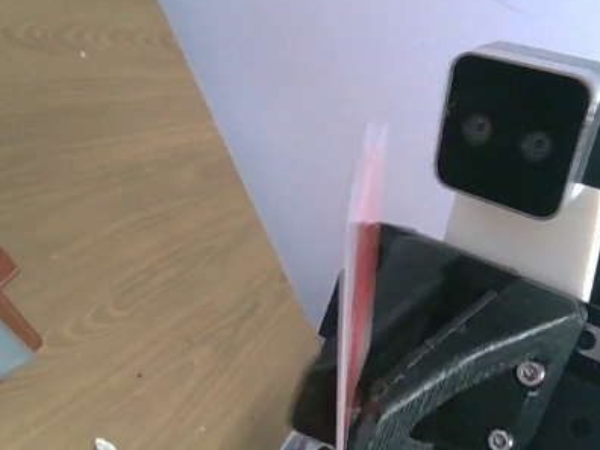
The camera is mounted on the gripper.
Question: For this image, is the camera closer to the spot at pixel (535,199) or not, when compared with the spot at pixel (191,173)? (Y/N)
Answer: Y

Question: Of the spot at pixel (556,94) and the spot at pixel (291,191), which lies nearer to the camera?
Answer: spot at pixel (556,94)

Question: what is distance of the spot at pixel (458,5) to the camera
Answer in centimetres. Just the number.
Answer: 59.5

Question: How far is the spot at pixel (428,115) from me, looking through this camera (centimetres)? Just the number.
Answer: 63.3

